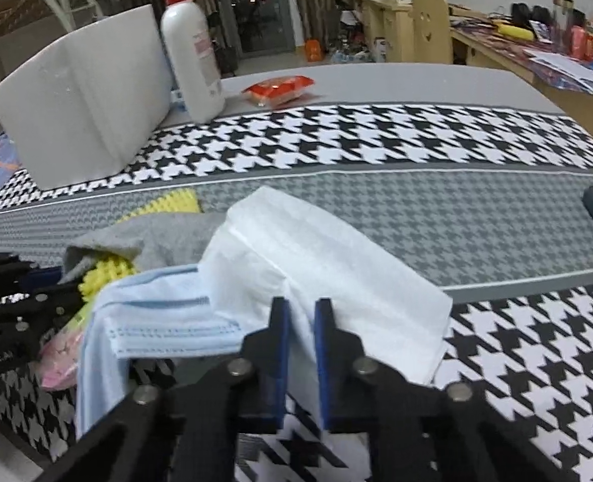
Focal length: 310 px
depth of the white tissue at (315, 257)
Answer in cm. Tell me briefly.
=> Seen from the camera, the white tissue at (315, 257) lies at a depth of 12.9 cm.
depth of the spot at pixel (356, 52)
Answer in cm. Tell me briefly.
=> Seen from the camera, the spot at pixel (356, 52) lies at a depth of 208.5 cm.
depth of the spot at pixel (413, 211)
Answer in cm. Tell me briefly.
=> Seen from the camera, the spot at pixel (413, 211) lies at a depth of 18.8 cm.
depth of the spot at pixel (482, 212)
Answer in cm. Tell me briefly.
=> Seen from the camera, the spot at pixel (482, 212) lies at a depth of 17.8 cm.
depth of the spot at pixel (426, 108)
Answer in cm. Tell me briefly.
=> Seen from the camera, the spot at pixel (426, 108) lies at a depth of 28.8 cm.
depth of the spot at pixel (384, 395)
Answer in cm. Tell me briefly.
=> Seen from the camera, the spot at pixel (384, 395) lies at a depth of 6.6 cm.
